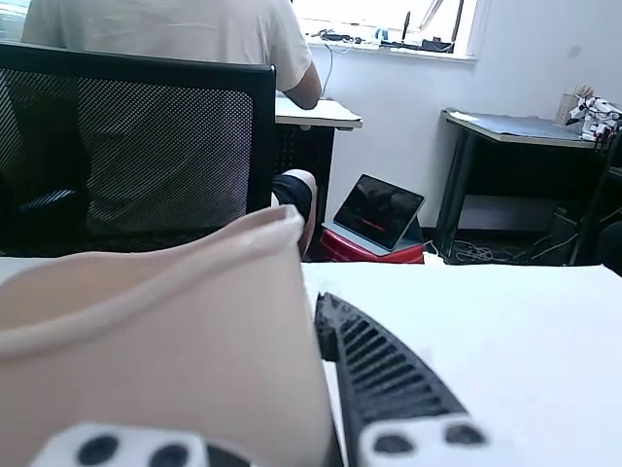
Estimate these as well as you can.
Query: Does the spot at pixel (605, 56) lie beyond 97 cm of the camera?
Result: Yes.
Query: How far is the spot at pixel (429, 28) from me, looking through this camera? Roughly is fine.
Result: It's roughly 215 cm from the lens.
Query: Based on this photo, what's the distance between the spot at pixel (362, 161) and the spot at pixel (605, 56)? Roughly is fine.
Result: About 137 cm, straight-line.
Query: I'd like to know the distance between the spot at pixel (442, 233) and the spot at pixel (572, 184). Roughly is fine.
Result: 73 cm
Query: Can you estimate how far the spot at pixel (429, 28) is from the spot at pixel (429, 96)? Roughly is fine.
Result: About 32 cm apart.
